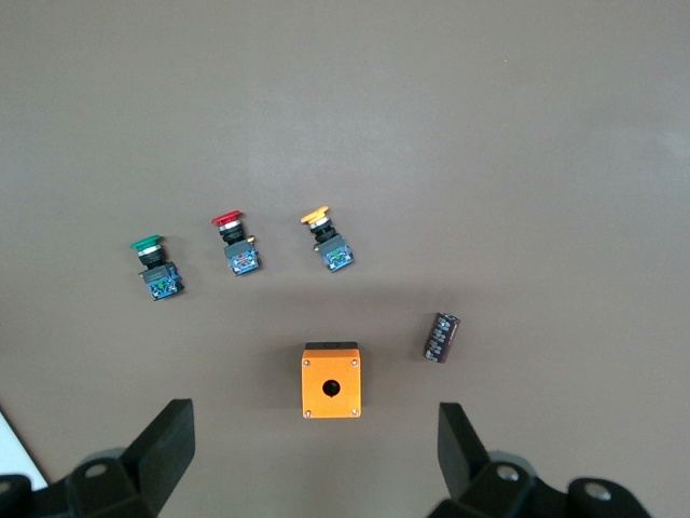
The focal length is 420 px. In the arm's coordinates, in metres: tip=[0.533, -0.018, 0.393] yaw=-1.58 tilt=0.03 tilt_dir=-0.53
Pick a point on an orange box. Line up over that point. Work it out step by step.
Orange box: pixel (331, 364)
Where the gripper would land: (332, 279)
Gap right in the picture ≈ -0.002 m
Gap up in the picture ≈ -0.097 m
Picture right, in the arm's axes = (cos(yaw), sin(yaw)) = (cos(-1.58), sin(-1.58)) = (-0.009, -1.000)
Picture up, in the arm's axes = (-sin(yaw), cos(yaw)) = (1.000, -0.009)
Move = gap right × picture right + gap up × picture up = -0.002 × (-0.009, -1.000) + (-0.097) × (1.000, -0.009) = (-0.097, 0.003) m
New position = tip + move = (0.533, -0.018) + (-0.097, 0.003) = (0.436, -0.015) m
Length of the move = √((-0.097)² + 0.003²) = 0.097 m
Lined up already (within 0.02 m)? 0.097 ≥ 0.02, so no
